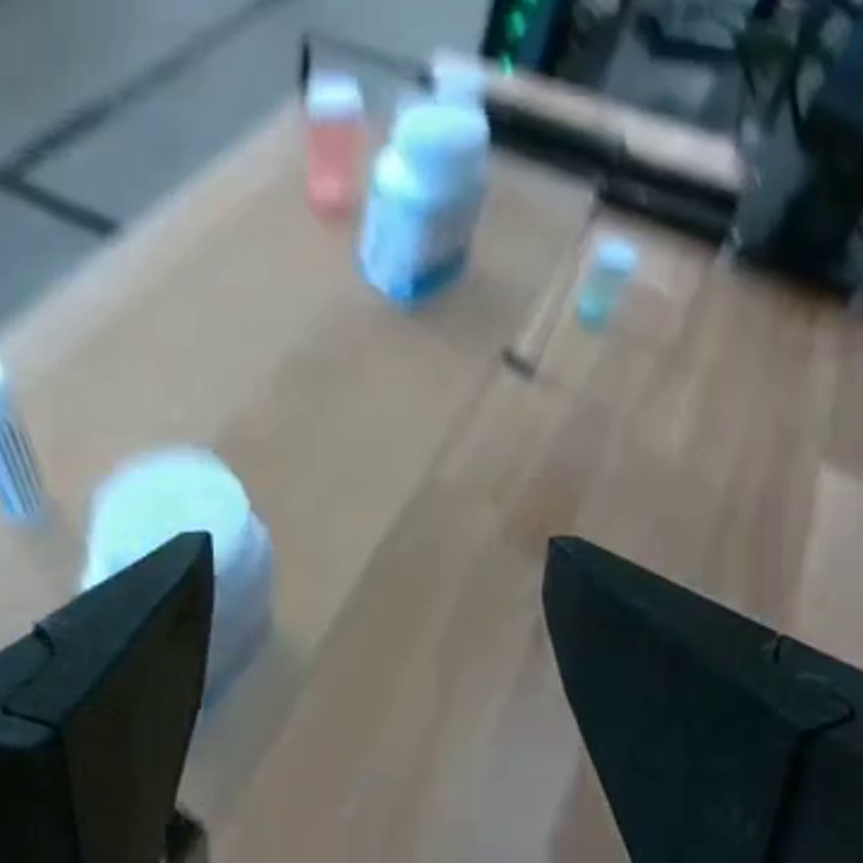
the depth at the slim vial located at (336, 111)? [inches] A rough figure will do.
15
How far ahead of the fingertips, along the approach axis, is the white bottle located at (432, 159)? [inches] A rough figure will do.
10
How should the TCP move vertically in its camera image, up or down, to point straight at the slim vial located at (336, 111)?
up
